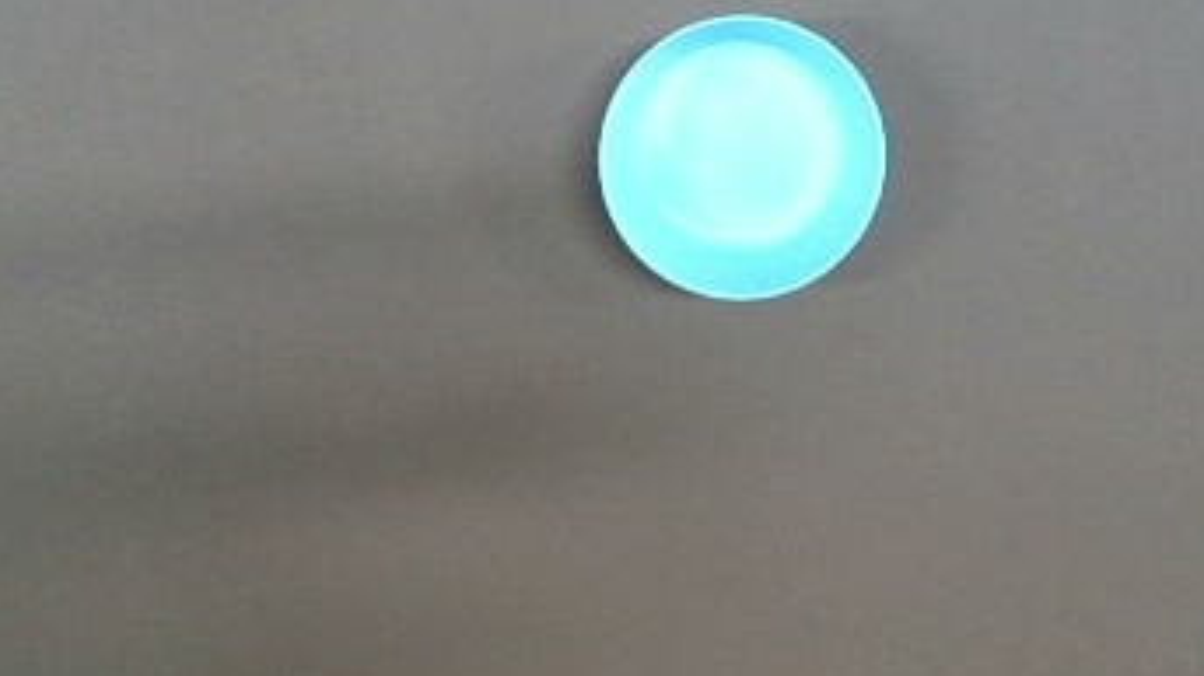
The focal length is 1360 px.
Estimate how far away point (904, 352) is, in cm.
62.8
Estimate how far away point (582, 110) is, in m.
0.60
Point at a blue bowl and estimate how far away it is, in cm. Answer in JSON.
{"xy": [740, 152], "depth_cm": 60.3}
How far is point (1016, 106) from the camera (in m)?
0.60
